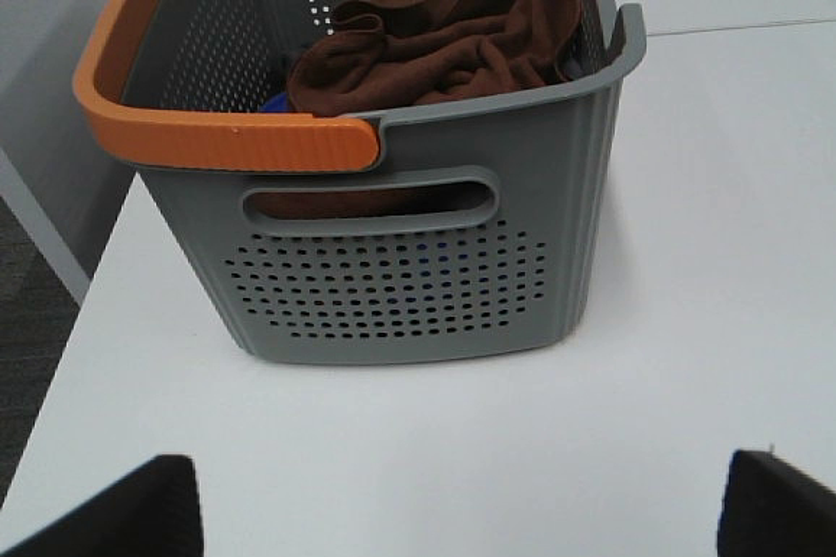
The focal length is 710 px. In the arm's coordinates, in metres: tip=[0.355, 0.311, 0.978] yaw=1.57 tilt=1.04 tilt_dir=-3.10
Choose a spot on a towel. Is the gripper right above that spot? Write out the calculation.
Towel: at (434, 58)
Spot straight below the gripper: below the picture
Error right in the picture ~ -0.022 m
Error up in the picture ~ 0.358 m
Picture right, in the arm's axes = (cos(yaw), sin(yaw)) = (cos(1.57), sin(1.57)) = (0.001, 1.000)
Picture up, in the arm's axes = (-sin(yaw), cos(yaw)) = (-1.000, 0.001)
Move = error right * picture right + error up * picture up = -0.022 * (0.001, 1.000) + 0.358 * (-1.000, 0.001) = (-0.358, -0.022) m
New position = tip + move = (0.355, 0.311) + (-0.358, -0.022) = (-0.003, 0.289) m
Distance to move = sqrt((-0.358)**2 + (-0.022)**2) = 0.359 m
Lined up (within 0.02 m)? 0.359 >= 0.02, so no
